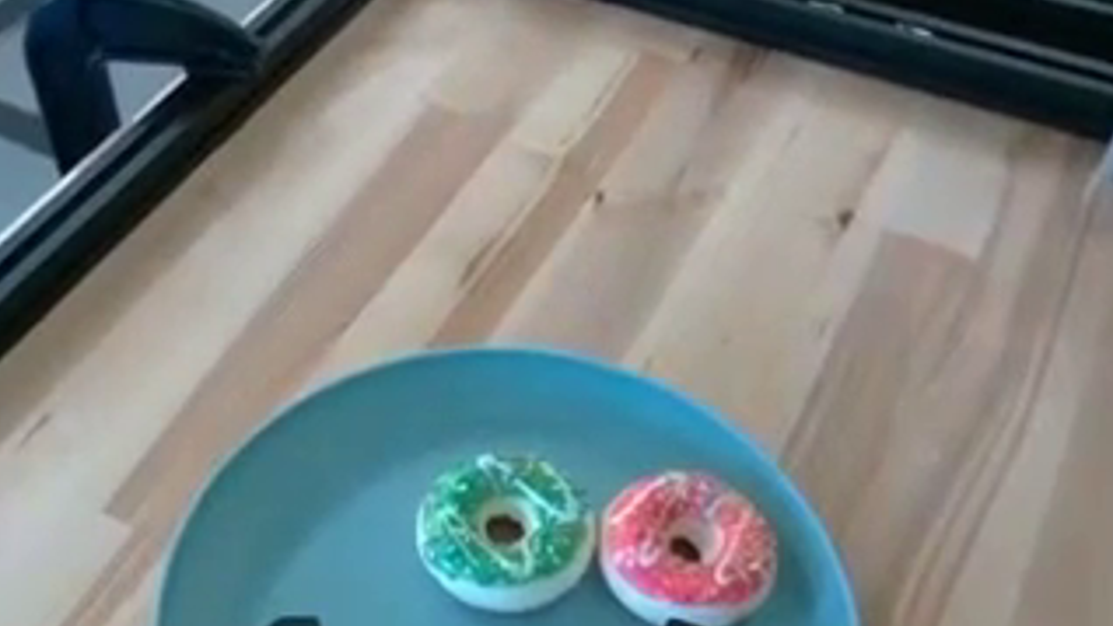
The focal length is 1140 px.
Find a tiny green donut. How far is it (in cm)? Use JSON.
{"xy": [505, 568], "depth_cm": 31.6}
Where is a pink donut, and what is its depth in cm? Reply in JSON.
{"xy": [684, 526], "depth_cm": 32.8}
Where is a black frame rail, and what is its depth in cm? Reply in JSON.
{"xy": [981, 33], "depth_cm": 46.5}
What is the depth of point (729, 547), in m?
0.316
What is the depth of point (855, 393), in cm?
37.4
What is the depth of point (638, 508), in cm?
32.4
